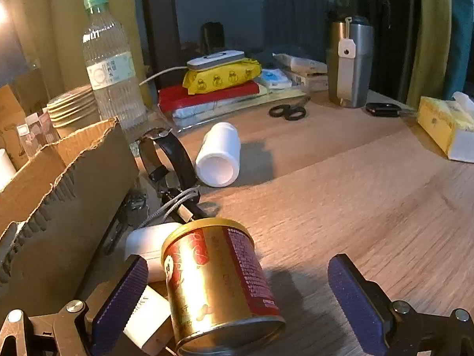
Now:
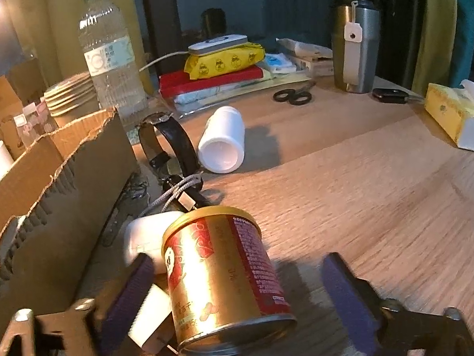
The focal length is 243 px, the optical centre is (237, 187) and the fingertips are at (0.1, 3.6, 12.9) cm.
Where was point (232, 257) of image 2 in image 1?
[227, 264]
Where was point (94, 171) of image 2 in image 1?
[95, 180]
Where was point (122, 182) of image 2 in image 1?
[123, 194]
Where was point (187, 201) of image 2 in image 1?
[184, 213]
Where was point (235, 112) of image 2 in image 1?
[232, 128]
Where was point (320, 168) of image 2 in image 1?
[313, 182]
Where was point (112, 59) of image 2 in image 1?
[113, 74]
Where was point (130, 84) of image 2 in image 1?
[130, 97]
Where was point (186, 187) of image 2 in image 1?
[184, 200]
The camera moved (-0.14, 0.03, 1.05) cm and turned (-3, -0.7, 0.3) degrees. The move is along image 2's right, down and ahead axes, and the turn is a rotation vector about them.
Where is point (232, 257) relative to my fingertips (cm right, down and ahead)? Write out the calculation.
Match in image 1: (227, 264)
Lens distortion: small
With the camera's turn undone = (227, 264) rotated by (3, 0.7, -0.3) degrees = (230, 250)
Parallax in y = 250 - 257 = -7 px, too small to triangulate
Depth ≈ 9.9 cm
Right of the camera = (x - centre x) × depth / focal length = (232 - 237) × 9.9 / 243 = -0.2 cm
Down from the camera = (y - centre y) × depth / focal length = (257 - 187) × 9.9 / 243 = 2.9 cm
From the fingertips = (right, down, depth) - fingertips = (-0.2, 2.9, 9.9) - (0.1, 3.6, 12.9) = (-0.3, -0.7, -3.0) cm
Between the fingers? maybe
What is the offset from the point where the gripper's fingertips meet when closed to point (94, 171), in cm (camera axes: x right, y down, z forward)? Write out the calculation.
Match in image 1: (95, 180)
Lens distortion: too large to triangulate
Depth ≈ 16.6 cm
Right of the camera ≈ -11.1 cm
Down from the camera ≈ -1.3 cm
From the fingertips = (right, down, depth) - fingertips = (-11.1, -1.3, 16.6) - (0.1, 3.6, 12.9) = (-11.2, -4.9, 3.7) cm
Between the fingers? no
